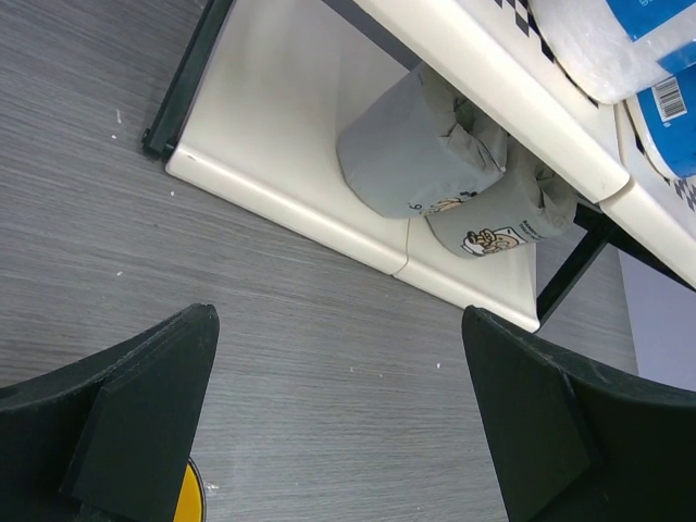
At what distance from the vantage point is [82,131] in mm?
293

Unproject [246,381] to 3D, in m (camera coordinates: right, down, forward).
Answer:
(-0.077, 0.088, 0.320)

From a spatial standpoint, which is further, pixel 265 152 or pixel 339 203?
pixel 339 203

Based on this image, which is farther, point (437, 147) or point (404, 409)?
point (404, 409)

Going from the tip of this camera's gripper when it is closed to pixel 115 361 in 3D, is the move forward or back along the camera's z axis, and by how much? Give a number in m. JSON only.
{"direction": "back", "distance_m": 0.056}

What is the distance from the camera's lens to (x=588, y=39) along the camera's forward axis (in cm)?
22.8

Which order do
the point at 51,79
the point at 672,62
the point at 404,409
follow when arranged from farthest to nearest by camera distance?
the point at 404,409, the point at 51,79, the point at 672,62

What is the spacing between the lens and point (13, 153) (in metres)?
0.27

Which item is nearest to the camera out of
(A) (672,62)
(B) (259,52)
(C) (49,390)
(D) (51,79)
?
(C) (49,390)

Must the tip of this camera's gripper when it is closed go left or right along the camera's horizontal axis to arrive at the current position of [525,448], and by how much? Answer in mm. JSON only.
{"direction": "right", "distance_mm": 45}

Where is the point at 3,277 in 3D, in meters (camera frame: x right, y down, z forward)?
(-0.203, 0.008, 0.248)

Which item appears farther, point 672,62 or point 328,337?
point 328,337

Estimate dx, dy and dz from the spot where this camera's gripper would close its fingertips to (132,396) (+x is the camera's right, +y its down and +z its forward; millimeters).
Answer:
(-43, 10, -58)

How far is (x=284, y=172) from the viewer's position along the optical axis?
1.161 feet

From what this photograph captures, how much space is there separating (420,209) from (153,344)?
31.4cm

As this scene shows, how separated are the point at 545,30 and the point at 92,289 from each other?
0.32 meters

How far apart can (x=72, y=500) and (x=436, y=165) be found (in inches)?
12.15

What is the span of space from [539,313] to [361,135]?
33.2 centimetres

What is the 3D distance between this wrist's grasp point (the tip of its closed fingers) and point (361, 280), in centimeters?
26.2

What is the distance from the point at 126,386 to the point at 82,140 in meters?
0.27

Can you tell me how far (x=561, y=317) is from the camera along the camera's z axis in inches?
24.46

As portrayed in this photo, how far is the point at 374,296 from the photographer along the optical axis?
416mm

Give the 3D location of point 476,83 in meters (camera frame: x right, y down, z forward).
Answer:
(0.061, -0.086, 0.202)

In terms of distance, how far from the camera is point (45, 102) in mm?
283

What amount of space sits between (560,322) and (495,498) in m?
0.28

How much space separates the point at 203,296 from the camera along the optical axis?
316 mm

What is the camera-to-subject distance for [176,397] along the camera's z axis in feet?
0.38
